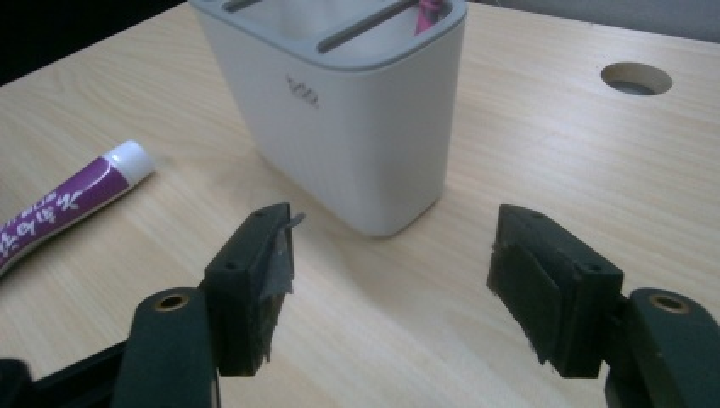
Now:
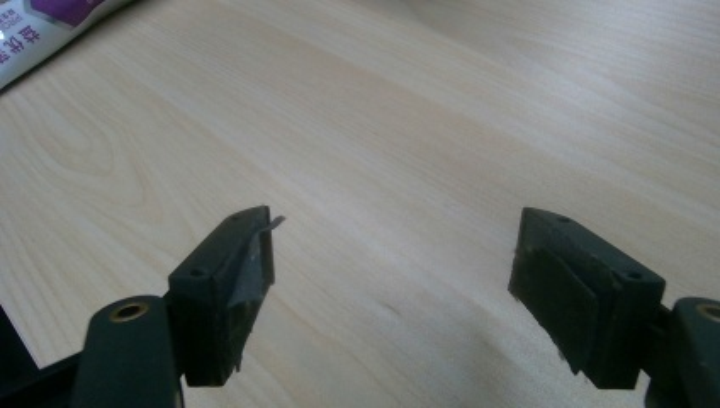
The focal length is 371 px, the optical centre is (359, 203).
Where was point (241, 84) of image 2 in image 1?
hidden
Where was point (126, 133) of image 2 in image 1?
out of view
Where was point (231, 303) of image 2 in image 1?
on the gripper
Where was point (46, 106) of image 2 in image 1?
out of view
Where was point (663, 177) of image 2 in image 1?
out of view
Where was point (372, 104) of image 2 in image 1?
out of view
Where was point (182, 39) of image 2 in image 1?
[103, 300]
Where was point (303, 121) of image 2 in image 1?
out of view
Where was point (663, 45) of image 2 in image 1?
hidden
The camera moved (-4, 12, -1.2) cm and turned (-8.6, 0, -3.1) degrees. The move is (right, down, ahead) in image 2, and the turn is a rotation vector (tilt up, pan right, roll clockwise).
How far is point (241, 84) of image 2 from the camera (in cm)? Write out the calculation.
Match in image 1: hidden, so can't triangulate
Depth by eye: about 20.6 cm
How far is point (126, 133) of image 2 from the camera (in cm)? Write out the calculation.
Match in image 1: out of view, so can't triangulate
Depth by eye: about 19.4 cm
